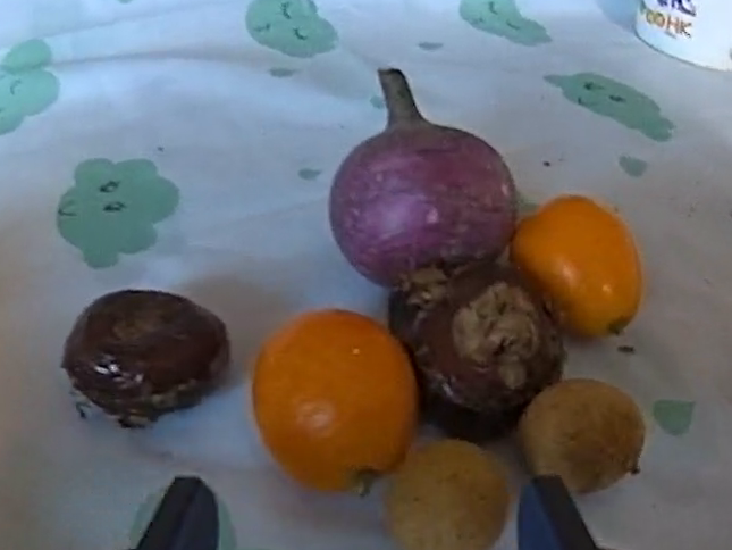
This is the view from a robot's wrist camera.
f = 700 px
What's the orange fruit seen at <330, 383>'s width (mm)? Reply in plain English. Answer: Around 35 mm across.
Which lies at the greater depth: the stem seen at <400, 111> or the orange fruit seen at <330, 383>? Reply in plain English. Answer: It's the stem.
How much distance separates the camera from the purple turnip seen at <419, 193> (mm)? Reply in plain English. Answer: 171 mm, roughly.
